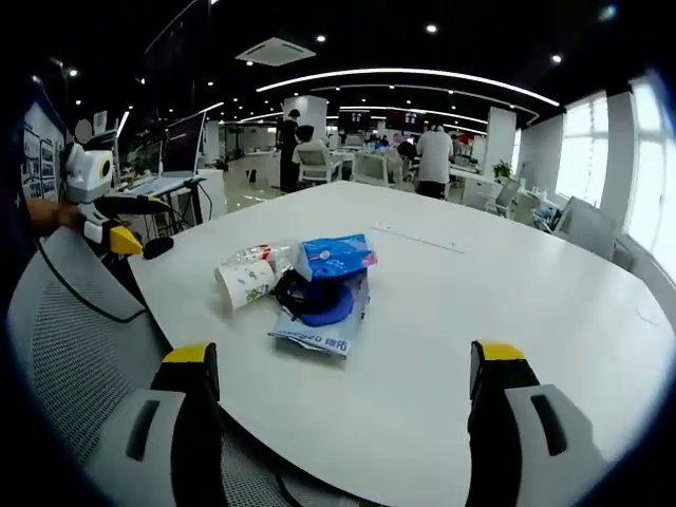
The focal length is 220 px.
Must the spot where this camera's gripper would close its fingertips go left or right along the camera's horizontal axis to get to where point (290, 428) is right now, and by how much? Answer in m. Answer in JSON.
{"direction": "left", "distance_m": 0.063}

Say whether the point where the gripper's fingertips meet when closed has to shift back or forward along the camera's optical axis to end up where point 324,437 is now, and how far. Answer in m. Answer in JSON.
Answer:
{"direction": "forward", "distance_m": 0.034}

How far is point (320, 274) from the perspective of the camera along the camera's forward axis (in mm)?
331

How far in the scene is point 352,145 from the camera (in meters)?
3.645

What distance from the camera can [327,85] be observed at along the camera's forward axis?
466.4 centimetres

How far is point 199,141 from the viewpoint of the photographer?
596 mm

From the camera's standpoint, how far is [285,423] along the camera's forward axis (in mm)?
172

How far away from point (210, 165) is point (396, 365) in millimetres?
6279

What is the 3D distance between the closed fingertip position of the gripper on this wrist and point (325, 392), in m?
0.138

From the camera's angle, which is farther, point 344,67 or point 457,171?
point 344,67

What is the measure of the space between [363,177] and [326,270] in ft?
8.435

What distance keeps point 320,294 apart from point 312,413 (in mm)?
186

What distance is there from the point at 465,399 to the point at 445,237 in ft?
1.711

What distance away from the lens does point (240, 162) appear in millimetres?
5021

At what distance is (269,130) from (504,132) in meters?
6.039

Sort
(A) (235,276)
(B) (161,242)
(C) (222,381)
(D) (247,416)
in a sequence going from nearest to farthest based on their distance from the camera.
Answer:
(D) (247,416), (C) (222,381), (A) (235,276), (B) (161,242)

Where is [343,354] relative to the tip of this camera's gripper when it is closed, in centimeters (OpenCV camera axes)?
(-1.0, 6.9, 11.8)

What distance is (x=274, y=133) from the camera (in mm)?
5129

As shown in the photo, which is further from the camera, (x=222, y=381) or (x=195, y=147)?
(x=195, y=147)

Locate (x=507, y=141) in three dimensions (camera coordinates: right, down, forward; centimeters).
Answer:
(405.3, -267.6, 389.3)

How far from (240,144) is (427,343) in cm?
633.4

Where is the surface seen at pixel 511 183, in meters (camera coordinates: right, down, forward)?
(2.091, -0.823, 2.093)

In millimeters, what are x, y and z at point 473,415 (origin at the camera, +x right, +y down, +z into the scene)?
(49, 63, 56)

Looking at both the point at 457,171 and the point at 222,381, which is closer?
the point at 222,381

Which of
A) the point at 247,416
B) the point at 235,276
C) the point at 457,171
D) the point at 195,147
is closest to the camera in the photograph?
the point at 247,416

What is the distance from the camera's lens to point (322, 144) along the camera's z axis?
2.791 m

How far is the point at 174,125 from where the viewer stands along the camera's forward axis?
666 millimetres
